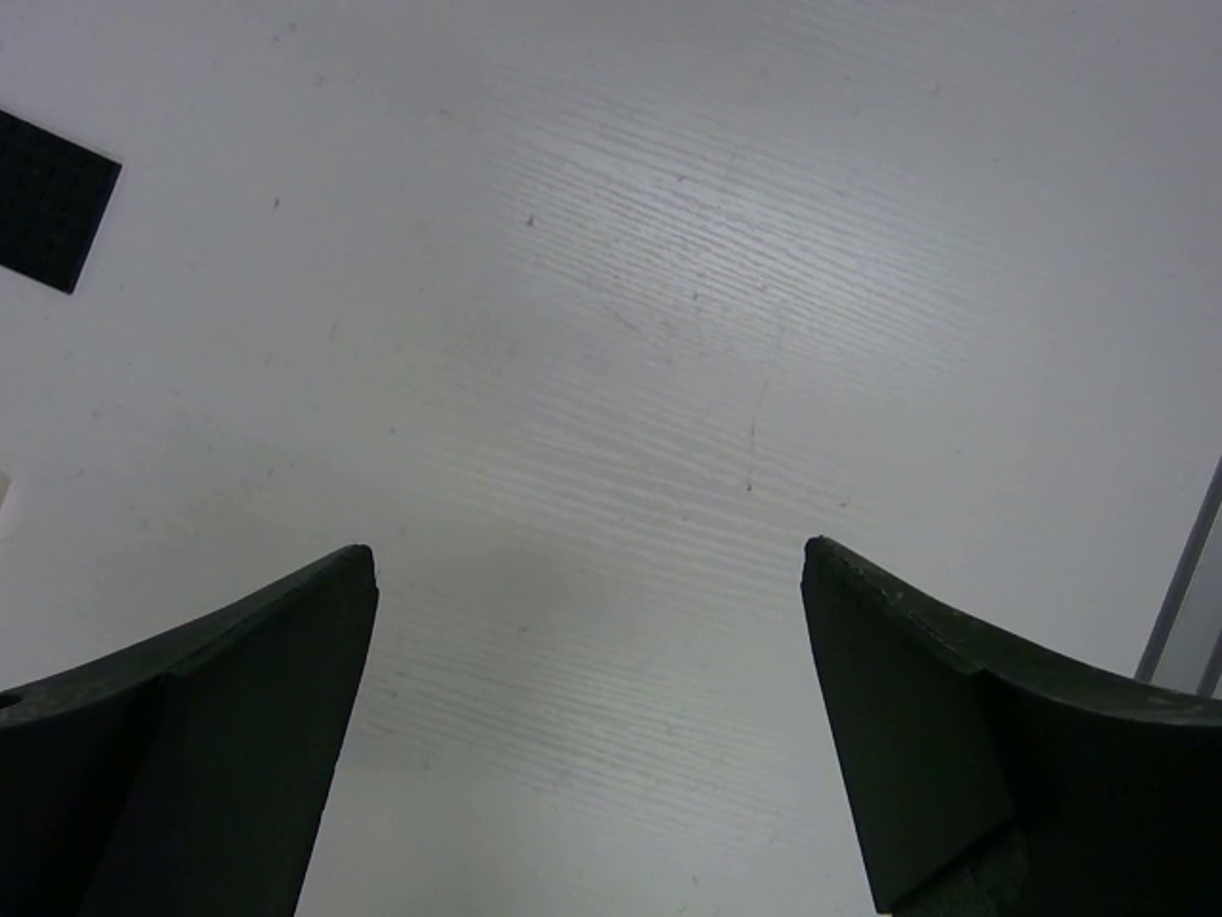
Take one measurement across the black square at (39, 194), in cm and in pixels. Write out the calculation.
True size: about 4.6 cm
Endpoints: (11, 269), (60, 140)
Size in the image = sqrt((60 - 11)^2 + (269 - 140)^2) = 138 px
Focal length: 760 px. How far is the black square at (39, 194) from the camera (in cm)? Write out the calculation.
Distance from the camera = focal length * true size / size in the image = 760 * 4.6 / 138 = 25.3 cm
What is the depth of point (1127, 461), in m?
0.289
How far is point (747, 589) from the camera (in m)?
0.283
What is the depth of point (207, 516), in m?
0.266
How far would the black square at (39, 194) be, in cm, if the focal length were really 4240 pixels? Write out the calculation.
Distance from the camera = focal length * true size / size in the image = 4240 * 4.6 / 138 = 141.3 cm
